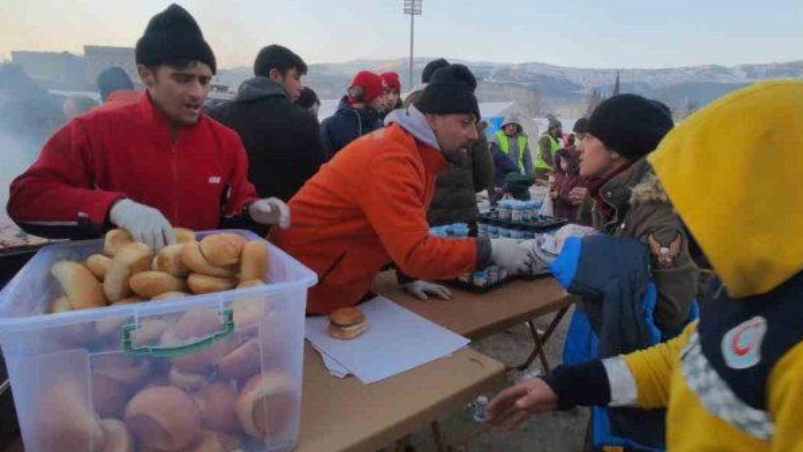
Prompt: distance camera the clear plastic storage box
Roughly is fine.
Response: ~36 inches

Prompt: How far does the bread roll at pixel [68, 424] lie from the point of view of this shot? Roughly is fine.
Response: ~33 inches

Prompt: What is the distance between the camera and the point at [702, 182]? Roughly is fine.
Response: ~34 inches

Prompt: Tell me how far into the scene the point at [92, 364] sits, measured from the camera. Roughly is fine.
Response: ~34 inches

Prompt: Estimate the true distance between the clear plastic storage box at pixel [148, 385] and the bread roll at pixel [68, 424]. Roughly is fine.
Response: ~4 inches

